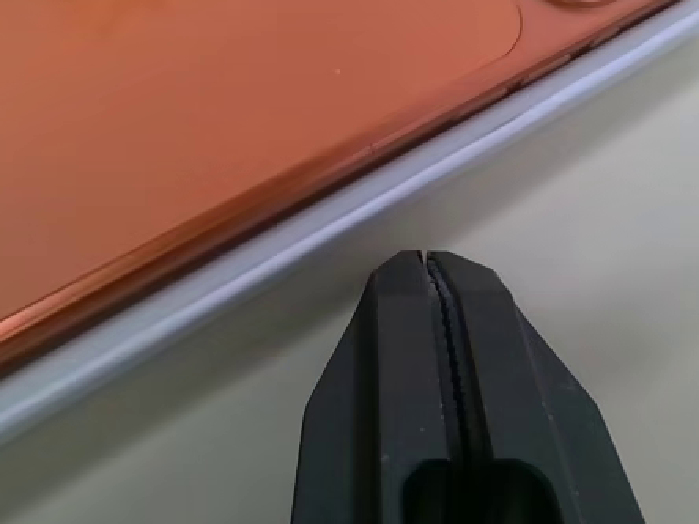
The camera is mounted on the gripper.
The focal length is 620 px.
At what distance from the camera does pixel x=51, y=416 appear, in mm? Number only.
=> 82
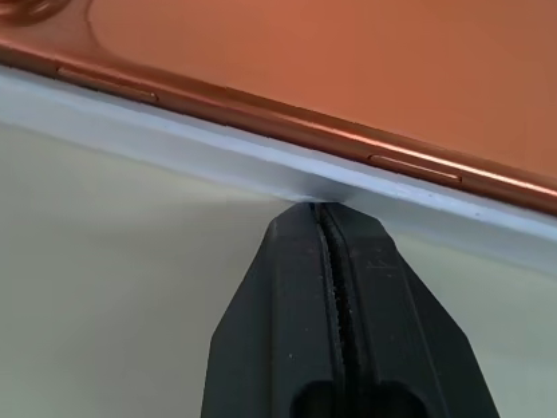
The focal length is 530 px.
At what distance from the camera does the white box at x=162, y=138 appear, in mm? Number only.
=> 88
